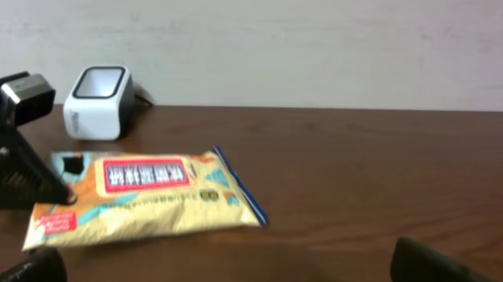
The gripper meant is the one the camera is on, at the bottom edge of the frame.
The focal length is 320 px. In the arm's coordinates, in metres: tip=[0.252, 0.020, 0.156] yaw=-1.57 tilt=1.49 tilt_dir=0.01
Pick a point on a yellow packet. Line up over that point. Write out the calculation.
Yellow packet: pixel (149, 195)
Spot straight below the gripper: below the image
Offset right in the image ≈ -0.071 m
Offset up in the image ≈ 0.182 m
Image right, in the arm's axes = (cos(yaw), sin(yaw)) = (cos(-1.57), sin(-1.57)) = (0.001, -1.000)
Image up, in the arm's axes = (-sin(yaw), cos(yaw)) = (1.000, 0.001)
Move = offset right × image right + offset up × image up = -0.071 × (0.001, -1.000) + 0.182 × (1.000, 0.001) = (0.182, 0.071) m
Goal = tip + move = (0.252, 0.020) + (0.182, 0.071) = (0.434, 0.091) m
Distance to move = √(0.182² + 0.071²) = 0.195 m
Lined up before the move (within 0.02 m)? 0.195 ≥ 0.02, so no
